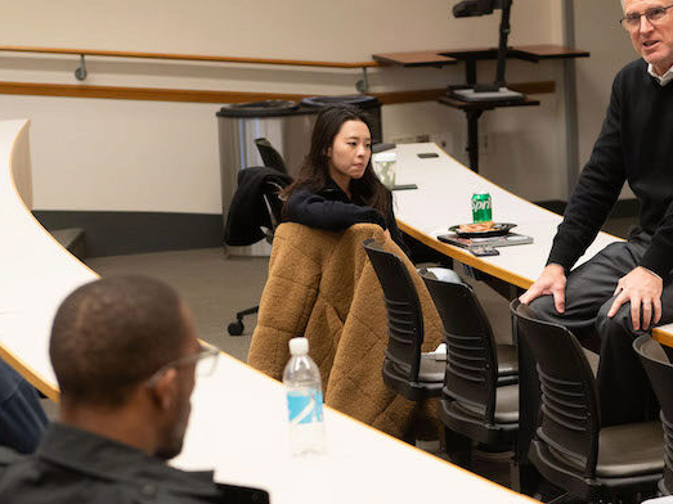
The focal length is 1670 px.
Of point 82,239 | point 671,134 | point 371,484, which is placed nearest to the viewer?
point 371,484

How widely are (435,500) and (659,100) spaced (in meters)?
2.15

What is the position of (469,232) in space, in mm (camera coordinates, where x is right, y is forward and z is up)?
(465, 5824, 70)

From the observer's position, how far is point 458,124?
10640mm

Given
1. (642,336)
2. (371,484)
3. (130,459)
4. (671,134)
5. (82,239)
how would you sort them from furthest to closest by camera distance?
(82,239) > (671,134) > (642,336) > (371,484) > (130,459)

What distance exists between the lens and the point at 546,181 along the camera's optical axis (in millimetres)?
10698

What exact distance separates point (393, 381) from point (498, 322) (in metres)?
2.79

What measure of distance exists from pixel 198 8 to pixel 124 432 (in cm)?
817

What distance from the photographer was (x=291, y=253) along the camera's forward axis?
5.22 m

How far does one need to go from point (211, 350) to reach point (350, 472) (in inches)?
35.5

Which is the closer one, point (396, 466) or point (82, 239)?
point (396, 466)

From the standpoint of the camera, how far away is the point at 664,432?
384 cm

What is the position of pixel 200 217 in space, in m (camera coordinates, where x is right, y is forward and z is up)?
(-0.84, 10.29, 0.21)

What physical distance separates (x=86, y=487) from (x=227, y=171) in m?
7.98

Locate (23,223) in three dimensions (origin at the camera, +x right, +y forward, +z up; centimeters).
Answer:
(-112, 606, 10)

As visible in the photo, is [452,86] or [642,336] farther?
[452,86]

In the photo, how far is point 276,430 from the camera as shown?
342cm

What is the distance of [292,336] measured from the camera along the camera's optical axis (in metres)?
5.20

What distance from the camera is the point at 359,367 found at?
17.1 ft

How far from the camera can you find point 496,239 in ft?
18.7

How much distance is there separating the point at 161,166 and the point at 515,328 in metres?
6.12

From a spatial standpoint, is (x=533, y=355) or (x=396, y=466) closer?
(x=396, y=466)

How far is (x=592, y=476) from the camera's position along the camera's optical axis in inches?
156
